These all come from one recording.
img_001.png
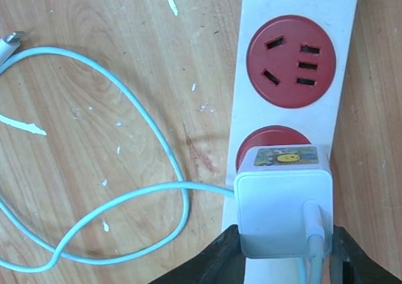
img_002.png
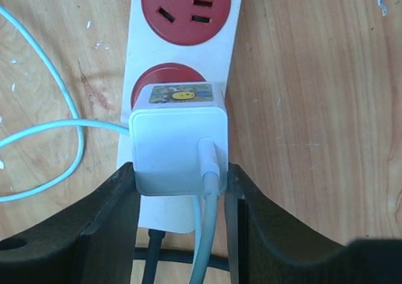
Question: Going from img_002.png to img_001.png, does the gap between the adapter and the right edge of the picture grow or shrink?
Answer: shrink

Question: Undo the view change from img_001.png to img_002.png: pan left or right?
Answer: left

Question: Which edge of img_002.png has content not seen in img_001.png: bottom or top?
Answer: bottom

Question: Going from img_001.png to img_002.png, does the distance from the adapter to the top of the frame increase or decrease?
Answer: decrease

